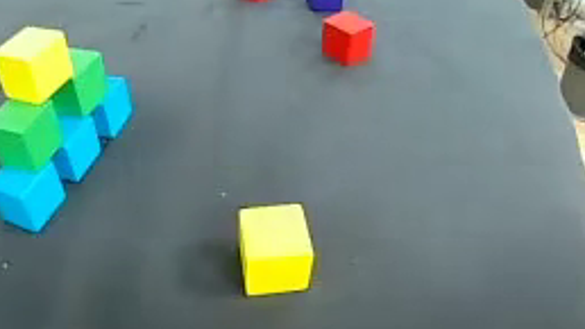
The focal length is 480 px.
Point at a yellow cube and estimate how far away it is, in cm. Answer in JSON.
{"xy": [275, 246], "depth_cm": 21.1}
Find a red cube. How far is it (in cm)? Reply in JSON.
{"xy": [345, 30], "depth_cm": 34.2}
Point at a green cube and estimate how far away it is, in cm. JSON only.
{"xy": [23, 132], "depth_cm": 22.7}
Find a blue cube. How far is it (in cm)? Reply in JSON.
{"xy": [23, 196], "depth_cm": 23.8}
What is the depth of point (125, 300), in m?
0.228
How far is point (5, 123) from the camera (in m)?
0.232
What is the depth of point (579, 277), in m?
0.225
